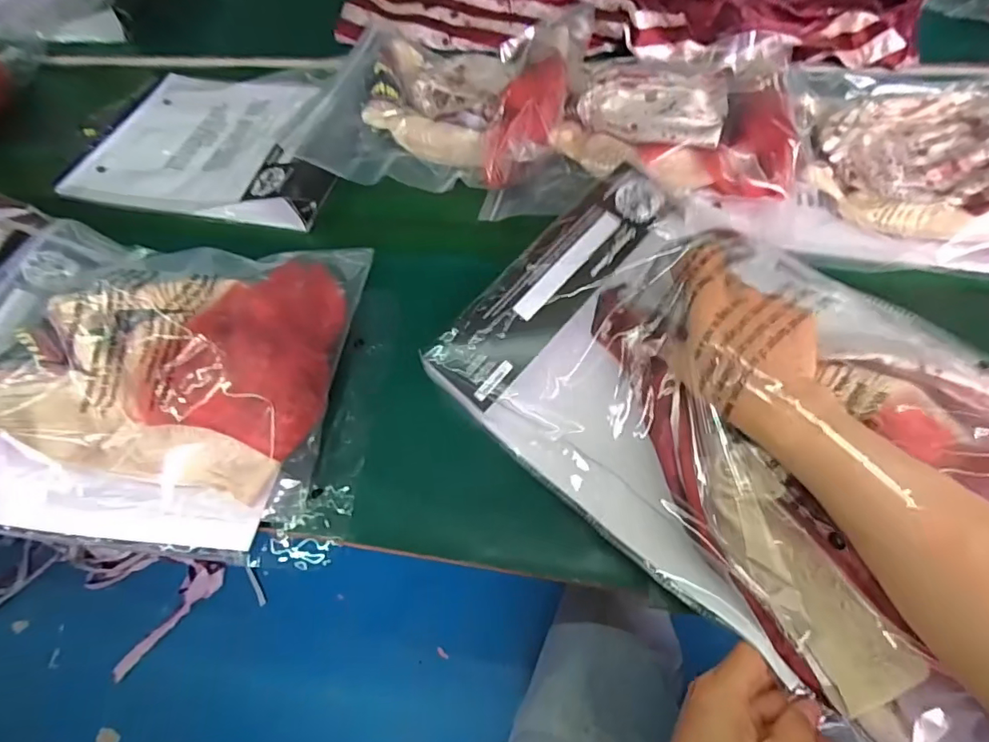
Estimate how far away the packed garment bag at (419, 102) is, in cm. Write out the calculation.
Opposite edges: (286, 133), (563, 117)
True size ≈ 36.1 cm
Size in pixels = √((563 − 286)² + (133 − 117)²) = 277 px
Focal length ≈ 530 px
Depth = focal length × true size ÷ size in pixels = 530 × 36.1 ÷ 277 = 69.1 cm
